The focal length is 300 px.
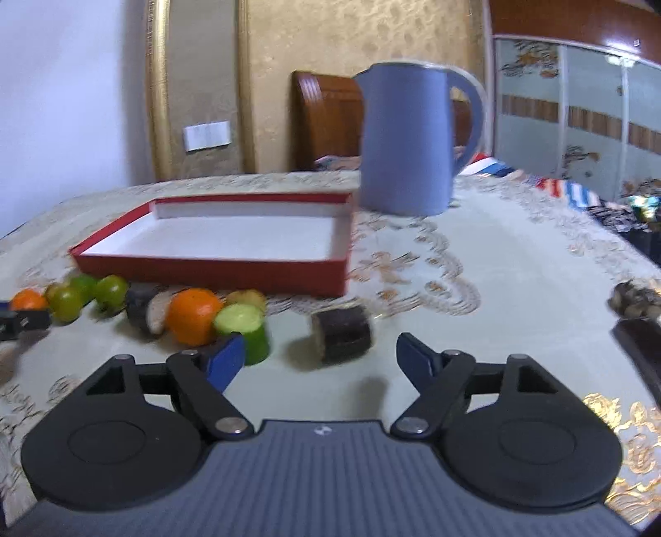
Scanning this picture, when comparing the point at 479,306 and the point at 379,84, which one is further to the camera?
the point at 379,84

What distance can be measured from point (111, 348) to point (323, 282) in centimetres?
18.4

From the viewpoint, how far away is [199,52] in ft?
2.84

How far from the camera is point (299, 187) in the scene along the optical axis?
0.59 meters

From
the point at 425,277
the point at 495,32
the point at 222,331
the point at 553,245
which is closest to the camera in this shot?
the point at 222,331

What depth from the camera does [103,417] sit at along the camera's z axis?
0.05 m

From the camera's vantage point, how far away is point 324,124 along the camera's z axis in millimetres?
1261

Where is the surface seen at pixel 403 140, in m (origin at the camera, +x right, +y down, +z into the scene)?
(0.114, -0.171, 0.402)

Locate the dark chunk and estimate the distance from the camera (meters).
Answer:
(341, 332), 0.180 meters

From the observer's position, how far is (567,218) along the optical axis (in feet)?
1.47

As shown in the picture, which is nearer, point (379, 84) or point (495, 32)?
point (379, 84)

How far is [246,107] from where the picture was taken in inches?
41.84

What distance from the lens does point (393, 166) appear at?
42.0 cm

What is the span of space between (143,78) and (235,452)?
3.871ft

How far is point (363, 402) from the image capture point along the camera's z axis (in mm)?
161

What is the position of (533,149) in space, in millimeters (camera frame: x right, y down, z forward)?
(2366, -1251, 2692)

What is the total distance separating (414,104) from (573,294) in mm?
318

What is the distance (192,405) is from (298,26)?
1529 mm

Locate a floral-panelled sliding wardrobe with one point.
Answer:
(578, 115)
